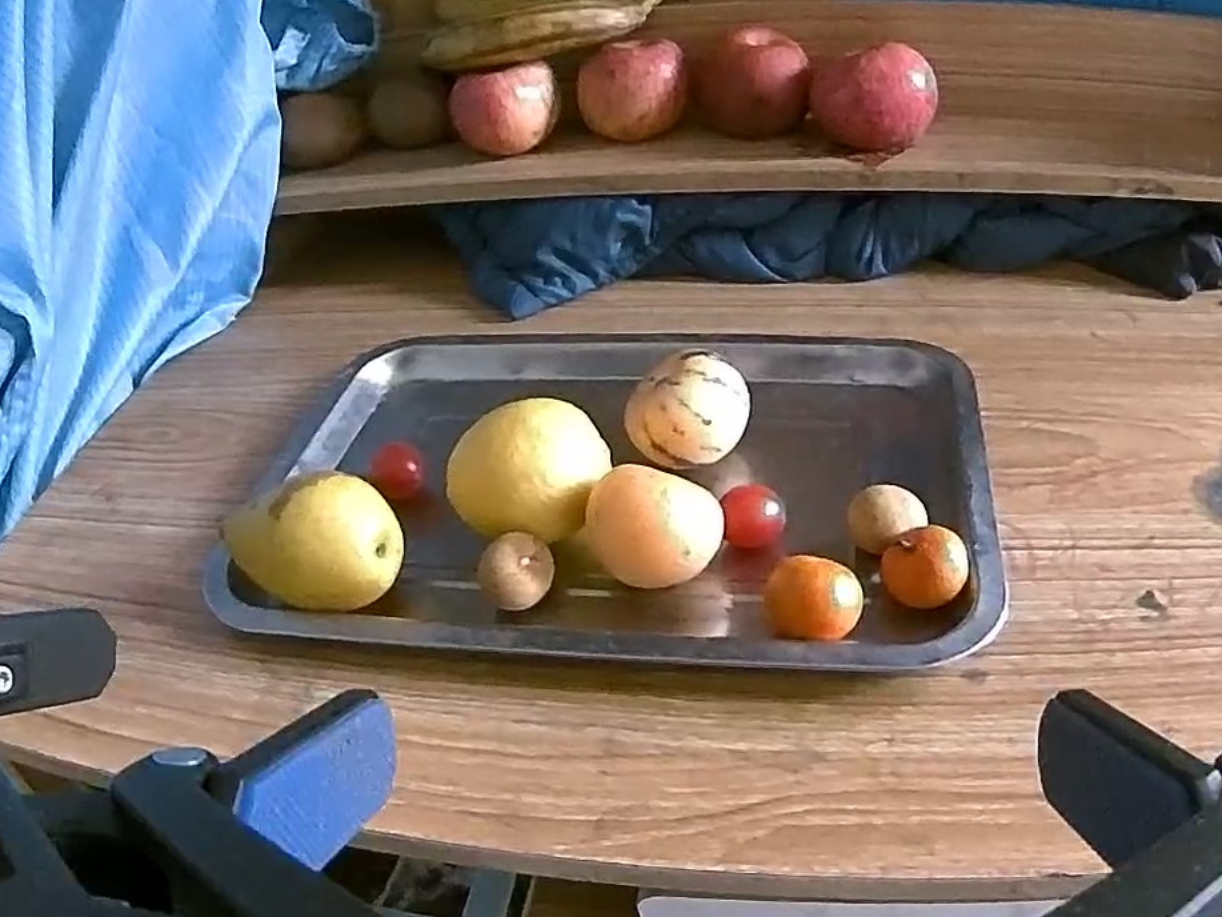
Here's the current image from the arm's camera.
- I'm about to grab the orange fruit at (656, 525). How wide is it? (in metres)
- 0.049 m.
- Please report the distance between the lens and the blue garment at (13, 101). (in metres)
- 0.376 m.
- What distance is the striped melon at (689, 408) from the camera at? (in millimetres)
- 389 mm.
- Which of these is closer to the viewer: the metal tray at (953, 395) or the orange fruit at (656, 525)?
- The orange fruit.
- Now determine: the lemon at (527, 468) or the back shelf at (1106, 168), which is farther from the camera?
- The back shelf.
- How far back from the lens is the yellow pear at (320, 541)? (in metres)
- 0.330 m.
